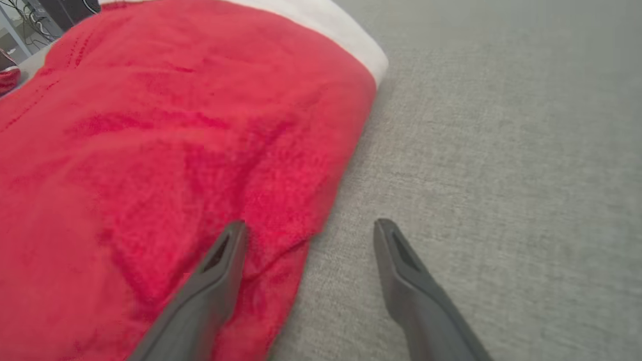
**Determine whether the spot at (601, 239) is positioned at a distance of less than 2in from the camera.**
No.

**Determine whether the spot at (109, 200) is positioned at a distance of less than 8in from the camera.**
Yes.

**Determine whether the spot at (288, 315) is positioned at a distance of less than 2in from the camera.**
No.

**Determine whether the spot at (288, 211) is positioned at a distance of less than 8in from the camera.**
Yes.

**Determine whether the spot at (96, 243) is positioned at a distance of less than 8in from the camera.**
Yes.

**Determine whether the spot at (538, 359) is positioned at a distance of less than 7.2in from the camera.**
Yes.

